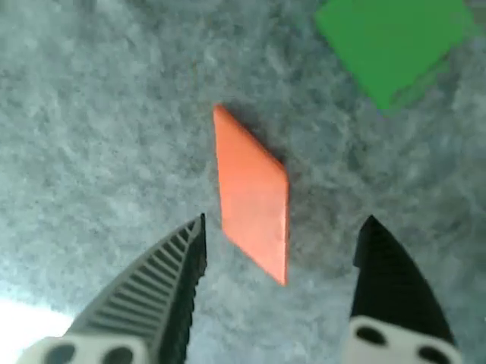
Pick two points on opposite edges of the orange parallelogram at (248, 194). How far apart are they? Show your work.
Actual span ≈ 2.9 cm
Edge pixels: (219, 197), (289, 191)
Apparent span = √((289 − 219)² + (197 − 191)²) = 70 px
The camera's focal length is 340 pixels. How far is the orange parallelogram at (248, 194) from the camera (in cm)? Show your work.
Depth = focal length × actual span ÷ apparent span = 340 × 2.9 ÷ 70 = 14.1 cm
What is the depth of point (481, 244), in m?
0.16
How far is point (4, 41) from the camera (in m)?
0.12
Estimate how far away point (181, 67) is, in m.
0.12
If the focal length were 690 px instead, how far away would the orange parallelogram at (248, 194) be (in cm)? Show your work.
Depth = focal length × actual span ÷ apparent span = 690 × 2.9 ÷ 70 = 28.6 cm
